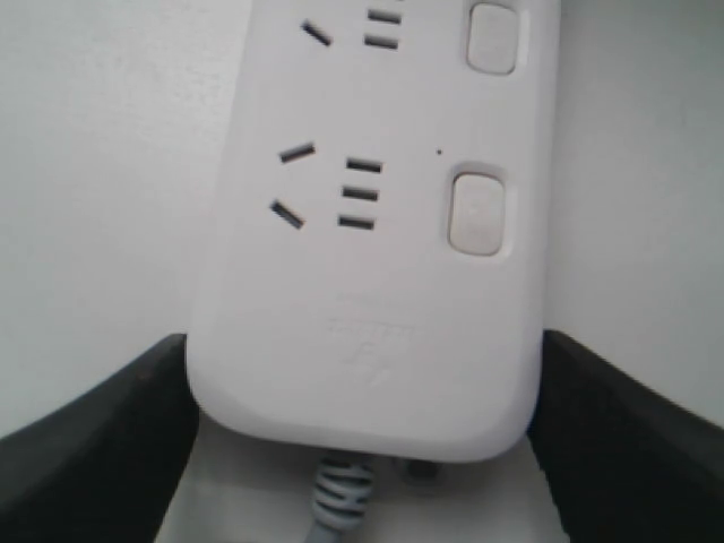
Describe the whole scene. A white power strip with dark socket slots and pale rocker-style buttons lies on a plain, light-coloured surface. A grey cord with a ribbed strain relief comes out of its near end. Dark gripper fingers reach in from the lower left and lower right, on either side of the strip.
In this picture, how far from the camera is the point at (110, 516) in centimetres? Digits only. 9.0
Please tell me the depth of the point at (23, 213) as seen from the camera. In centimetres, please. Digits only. 13.8
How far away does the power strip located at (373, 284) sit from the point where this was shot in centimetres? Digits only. 10.7
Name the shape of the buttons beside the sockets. Rounded rectangles
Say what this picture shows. It shows a close view of a white power strip on a light surface, with dark gripper fingers on either side of its near end.
